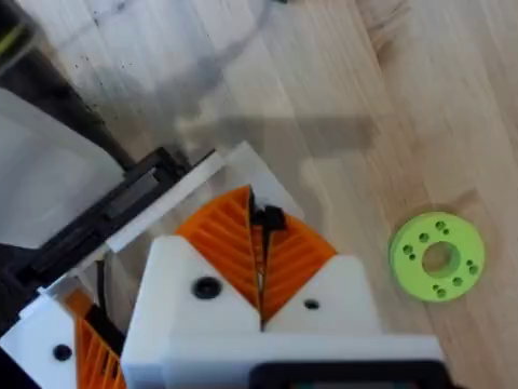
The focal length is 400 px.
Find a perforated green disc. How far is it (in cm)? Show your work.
Pixel: (439, 285)
Edge pixels: (396, 277), (479, 236)
Apparent size = sqrt((479 - 396)^2 + (277 - 236)^2) = 93 px
Physical size: about 8.8 cm
Distance from the camera = focal length * physical size / apparent size = 400 * 8.8 / 93 = 37.8 cm
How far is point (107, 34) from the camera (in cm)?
36.9
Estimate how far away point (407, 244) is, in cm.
38.1
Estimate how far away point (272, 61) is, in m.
0.373
